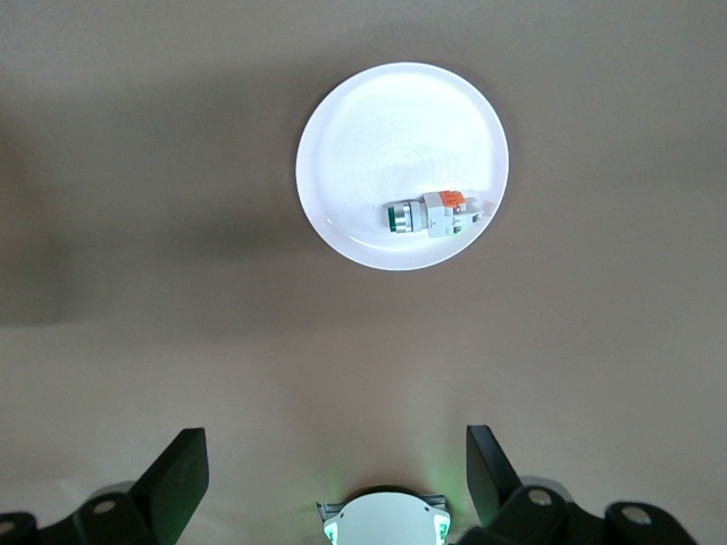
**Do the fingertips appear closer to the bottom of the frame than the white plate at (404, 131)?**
yes

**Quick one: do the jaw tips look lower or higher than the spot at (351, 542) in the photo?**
higher

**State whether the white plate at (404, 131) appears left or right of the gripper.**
right

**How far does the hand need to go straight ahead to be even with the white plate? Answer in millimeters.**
232

